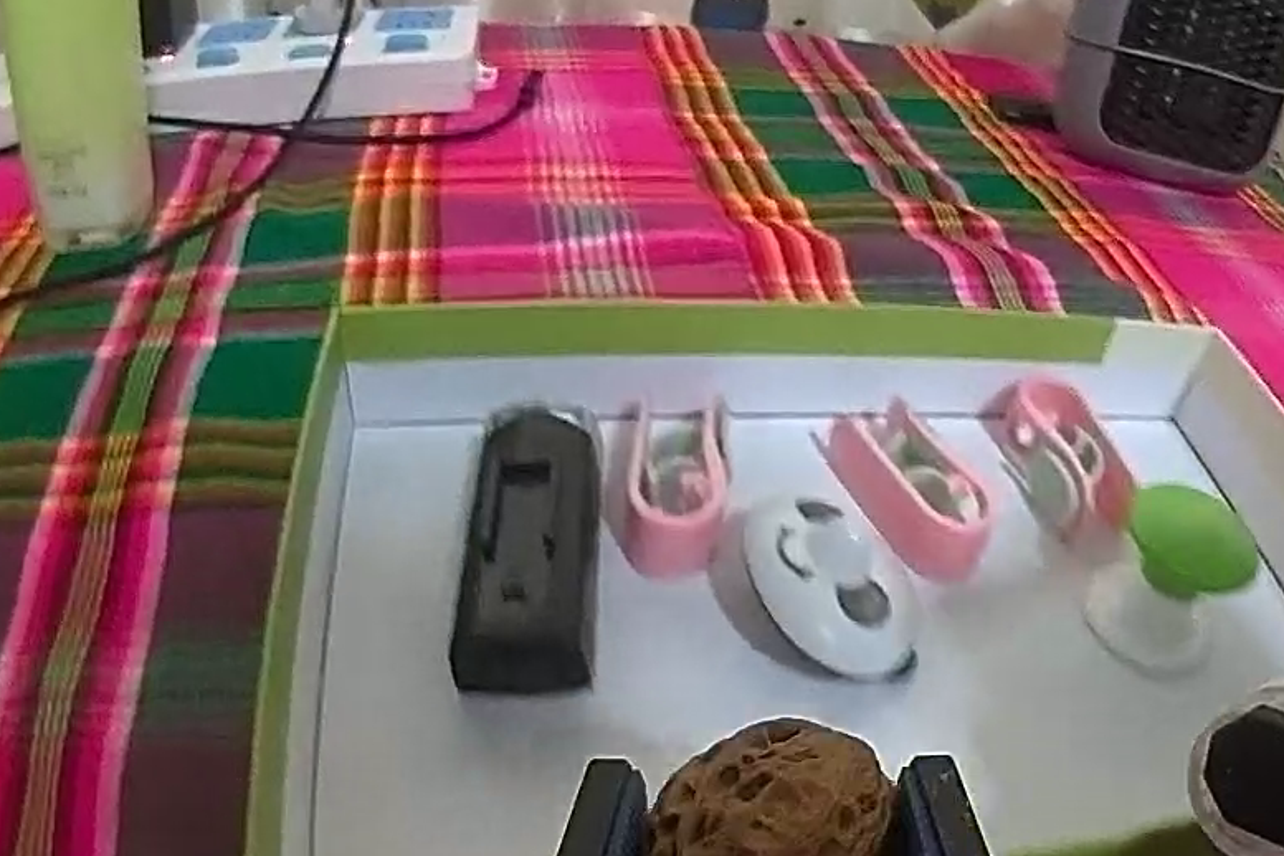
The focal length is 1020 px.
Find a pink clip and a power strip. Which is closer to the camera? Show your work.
Pink clip: pixel (919, 498), depth ~ 22.6 cm
Power strip: pixel (250, 71), depth ~ 33.9 cm
Depths: 22.6 < 33.9
Closer to the camera: pink clip
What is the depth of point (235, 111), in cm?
34.5
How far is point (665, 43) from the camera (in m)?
0.47
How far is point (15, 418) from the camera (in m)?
0.22
